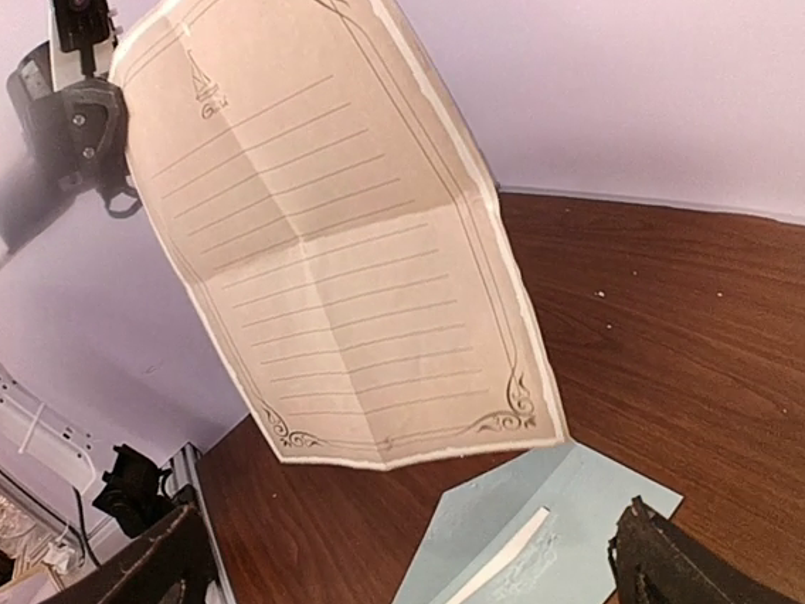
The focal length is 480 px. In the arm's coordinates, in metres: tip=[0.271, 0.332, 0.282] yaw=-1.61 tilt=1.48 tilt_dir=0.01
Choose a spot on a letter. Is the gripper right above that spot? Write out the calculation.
Letter: pixel (328, 219)
Where the gripper would land: below the image
Gap right in the image ≈ -0.020 m
Gap up in the image ≈ 0.135 m
Image right, in the arm's axes = (cos(yaw), sin(yaw)) = (cos(-1.61), sin(-1.61)) = (-0.039, -0.999)
Image up, in the arm's axes = (-sin(yaw), cos(yaw)) = (0.999, -0.039)
Move = gap right · image right + gap up · image up = -0.020 · (-0.039, -0.999) + 0.135 · (0.999, -0.039) = (0.136, 0.015) m
Goal = tip + move = (0.271, 0.332) + (0.136, 0.015) = (0.407, 0.347) m
Length of the move = √(0.136² + 0.015²) = 0.137 m
Lined up (within 0.02 m)? 0.137 ≥ 0.02, so no
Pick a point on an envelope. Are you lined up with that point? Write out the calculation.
Envelope: pixel (547, 552)
Where the gripper would land: below the image
Gap right in the image ≈ -0.028 m
Gap up in the image ≈ 0.124 m
Image right, in the arm's axes = (cos(yaw), sin(yaw)) = (cos(-1.61), sin(-1.61)) = (-0.039, -0.999)
Image up, in the arm's axes = (-sin(yaw), cos(yaw)) = (0.999, -0.039)
Move = gap right · image right + gap up · image up = -0.028 · (-0.039, -0.999) + 0.124 · (0.999, -0.039) = (0.125, 0.023) m
Goal = tip + move = (0.271, 0.332) + (0.125, 0.023) = (0.396, 0.355) m
Length of the move = √(0.125² + 0.023²) = 0.127 m
Lined up (within 0.02 m)? 0.127 ≥ 0.02, so no
